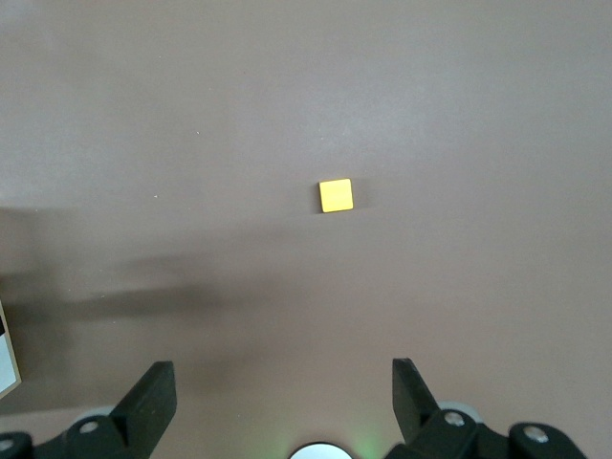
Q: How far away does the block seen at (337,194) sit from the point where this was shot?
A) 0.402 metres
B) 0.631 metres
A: B) 0.631 metres
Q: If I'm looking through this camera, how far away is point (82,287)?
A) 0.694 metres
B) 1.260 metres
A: A) 0.694 metres
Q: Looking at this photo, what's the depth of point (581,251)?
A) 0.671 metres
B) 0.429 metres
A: A) 0.671 metres
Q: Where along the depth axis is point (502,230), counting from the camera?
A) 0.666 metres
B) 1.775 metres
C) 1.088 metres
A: A) 0.666 metres
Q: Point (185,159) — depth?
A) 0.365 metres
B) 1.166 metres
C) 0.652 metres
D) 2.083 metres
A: C) 0.652 metres
